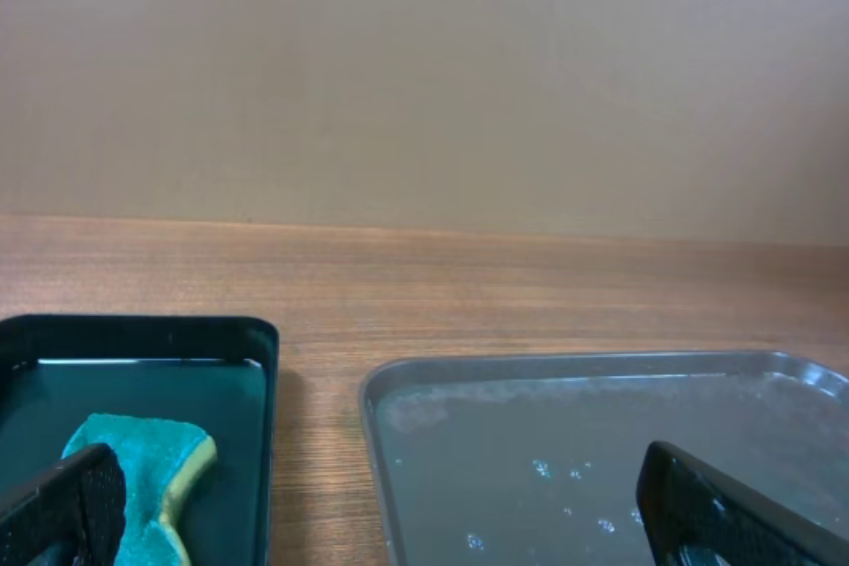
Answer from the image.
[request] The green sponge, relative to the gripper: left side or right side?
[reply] Left
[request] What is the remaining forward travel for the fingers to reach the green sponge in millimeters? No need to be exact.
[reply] 134 mm
